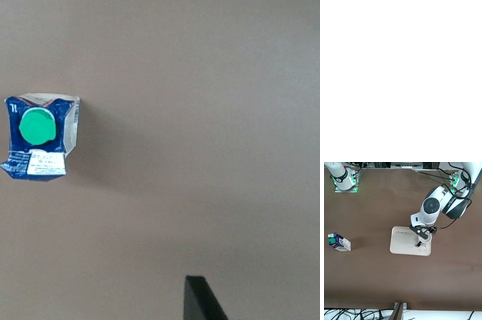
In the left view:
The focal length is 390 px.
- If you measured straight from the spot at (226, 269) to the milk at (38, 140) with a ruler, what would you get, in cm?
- About 39.6 centimeters, straight-line.
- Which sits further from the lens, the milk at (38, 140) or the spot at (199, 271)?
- It would be the spot at (199, 271).
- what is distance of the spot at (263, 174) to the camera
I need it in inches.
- I'd say 23.8 inches.
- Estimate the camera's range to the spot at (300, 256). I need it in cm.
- Around 64.2 centimeters.
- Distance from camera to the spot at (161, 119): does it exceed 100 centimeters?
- No.
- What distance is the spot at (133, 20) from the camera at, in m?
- That's 0.530 meters.
